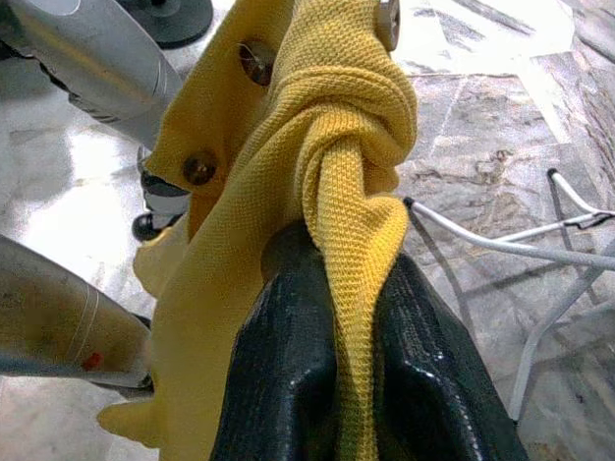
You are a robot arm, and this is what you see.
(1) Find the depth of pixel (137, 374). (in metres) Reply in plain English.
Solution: The distance from the camera to pixel (137, 374) is 0.420 metres.
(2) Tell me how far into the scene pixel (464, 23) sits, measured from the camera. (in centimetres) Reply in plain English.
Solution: The z-distance from the camera to pixel (464, 23) is 137.8 centimetres.
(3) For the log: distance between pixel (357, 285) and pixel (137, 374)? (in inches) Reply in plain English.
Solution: The straight-line distance between pixel (357, 285) and pixel (137, 374) is 16.8 inches.
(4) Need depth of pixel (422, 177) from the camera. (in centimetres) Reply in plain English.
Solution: In camera coordinates, pixel (422, 177) has a depth of 108.7 centimetres.
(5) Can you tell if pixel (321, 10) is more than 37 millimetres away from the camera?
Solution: Yes
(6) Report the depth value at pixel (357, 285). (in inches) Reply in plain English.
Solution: Measured from the camera, pixel (357, 285) is 2.5 inches away.
